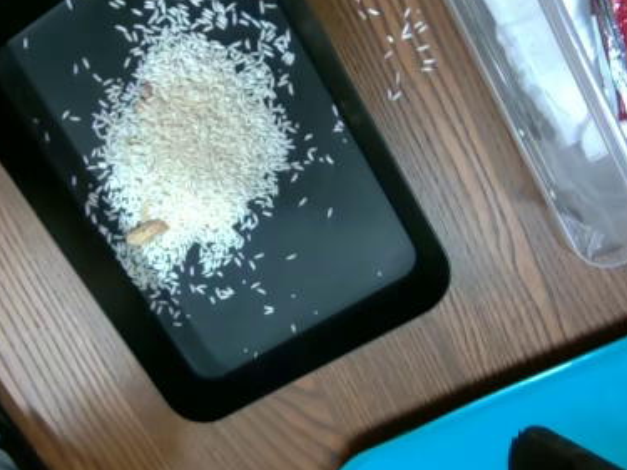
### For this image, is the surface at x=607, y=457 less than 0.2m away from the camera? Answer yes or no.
no

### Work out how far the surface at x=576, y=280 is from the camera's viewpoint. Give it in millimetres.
Depth: 361mm.

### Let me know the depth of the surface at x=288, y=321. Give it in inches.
Somewhere near 14.0in.

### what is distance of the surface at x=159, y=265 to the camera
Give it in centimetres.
Depth: 34.2cm.

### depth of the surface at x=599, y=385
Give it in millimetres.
About 372mm.

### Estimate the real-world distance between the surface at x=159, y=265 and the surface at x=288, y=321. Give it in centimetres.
9.2cm or so.

